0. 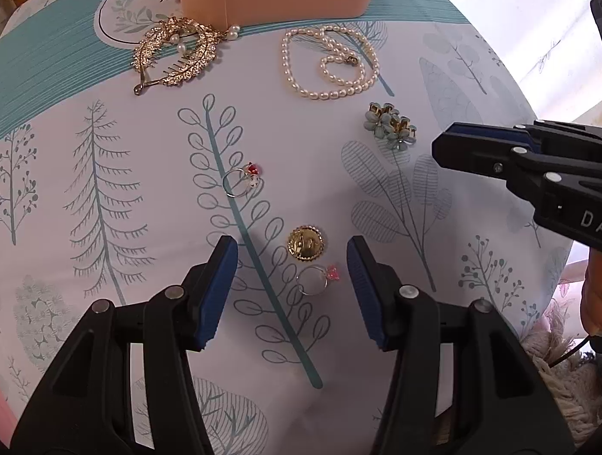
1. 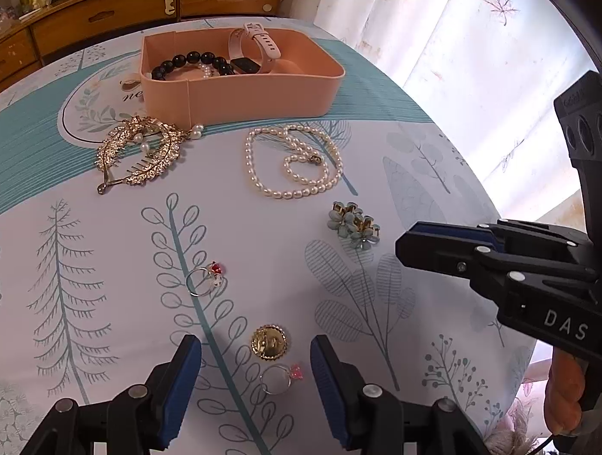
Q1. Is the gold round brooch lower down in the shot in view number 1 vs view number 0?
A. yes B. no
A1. A

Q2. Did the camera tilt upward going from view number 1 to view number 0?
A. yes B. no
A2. B

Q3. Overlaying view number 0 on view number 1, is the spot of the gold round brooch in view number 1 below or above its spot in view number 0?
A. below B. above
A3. A

